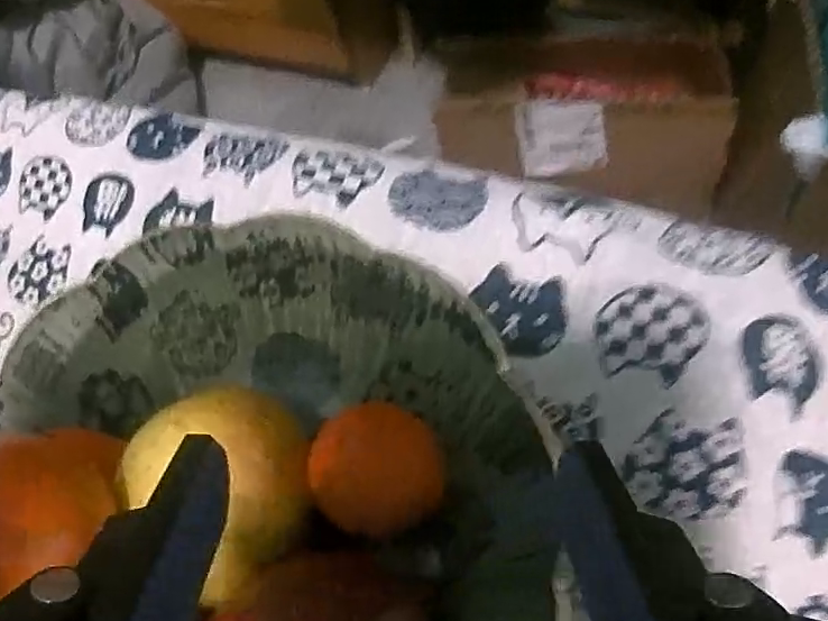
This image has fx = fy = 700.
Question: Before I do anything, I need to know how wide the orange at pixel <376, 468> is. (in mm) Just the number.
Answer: 42

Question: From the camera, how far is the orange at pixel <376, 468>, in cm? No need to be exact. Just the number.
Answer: 21

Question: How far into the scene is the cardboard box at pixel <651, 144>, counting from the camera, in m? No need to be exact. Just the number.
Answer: 0.57

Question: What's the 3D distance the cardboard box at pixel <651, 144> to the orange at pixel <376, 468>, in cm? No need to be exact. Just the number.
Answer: 47

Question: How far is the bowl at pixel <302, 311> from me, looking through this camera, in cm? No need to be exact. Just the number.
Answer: 28

